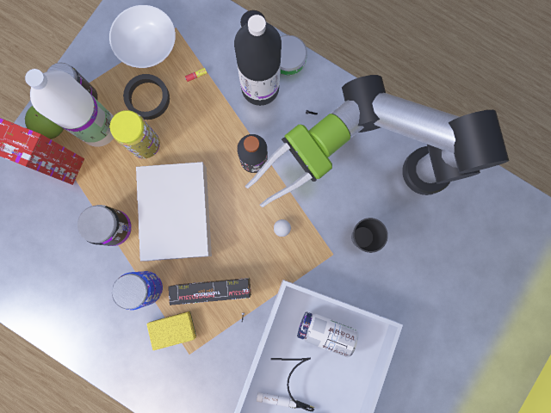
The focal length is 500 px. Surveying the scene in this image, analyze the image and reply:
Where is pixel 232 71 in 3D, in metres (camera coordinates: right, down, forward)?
(-0.099, -0.312, 1.162)

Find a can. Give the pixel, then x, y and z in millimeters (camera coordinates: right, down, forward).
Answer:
(292, 55), at (38, -341, 1131)

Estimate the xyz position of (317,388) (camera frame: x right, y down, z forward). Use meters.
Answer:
(0.090, 0.392, 1.079)

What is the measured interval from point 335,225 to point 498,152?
40.5cm

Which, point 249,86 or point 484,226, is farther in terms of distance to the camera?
point 484,226

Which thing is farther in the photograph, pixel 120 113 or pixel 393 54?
pixel 393 54

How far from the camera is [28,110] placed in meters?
1.07

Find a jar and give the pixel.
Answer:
(134, 134)

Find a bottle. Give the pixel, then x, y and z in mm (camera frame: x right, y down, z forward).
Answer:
[258,60], at (-31, -266, 912)

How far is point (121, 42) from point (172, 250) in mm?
498

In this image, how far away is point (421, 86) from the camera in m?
2.15

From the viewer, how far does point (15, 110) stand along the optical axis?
6.932ft

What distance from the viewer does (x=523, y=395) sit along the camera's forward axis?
108.7 cm

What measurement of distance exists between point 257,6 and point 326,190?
4.429 ft

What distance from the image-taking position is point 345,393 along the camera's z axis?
1078 millimetres

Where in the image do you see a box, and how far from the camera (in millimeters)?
(38, 152), 931 millimeters

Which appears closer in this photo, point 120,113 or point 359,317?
point 120,113

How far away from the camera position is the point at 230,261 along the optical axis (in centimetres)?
111.0

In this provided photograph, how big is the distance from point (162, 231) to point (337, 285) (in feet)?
1.30

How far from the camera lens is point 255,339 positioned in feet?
3.59

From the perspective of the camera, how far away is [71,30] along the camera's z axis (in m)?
2.15
